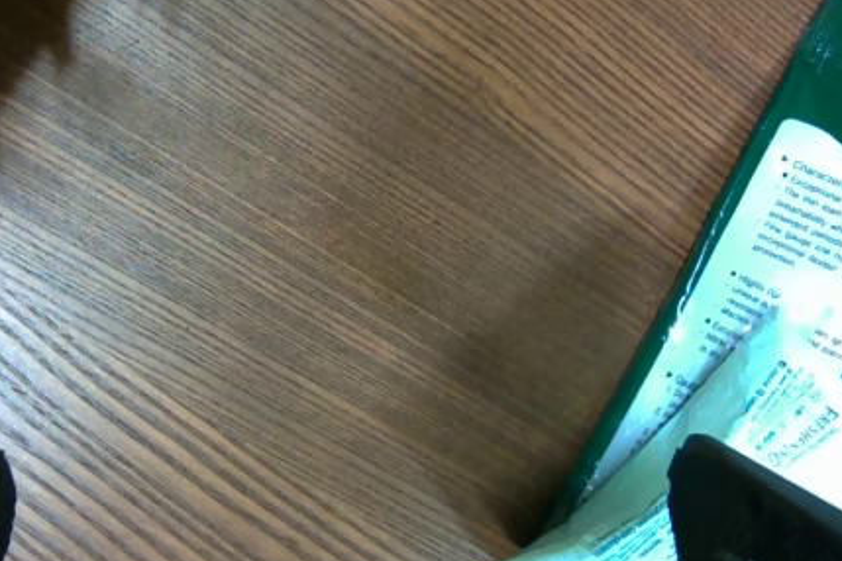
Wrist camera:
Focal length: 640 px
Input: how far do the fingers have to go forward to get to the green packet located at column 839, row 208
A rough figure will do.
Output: around 9 cm
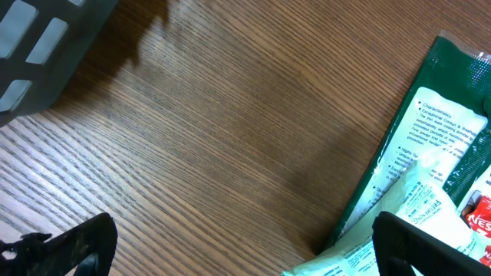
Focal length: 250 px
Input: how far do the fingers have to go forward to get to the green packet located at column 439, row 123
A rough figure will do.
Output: around 9 cm
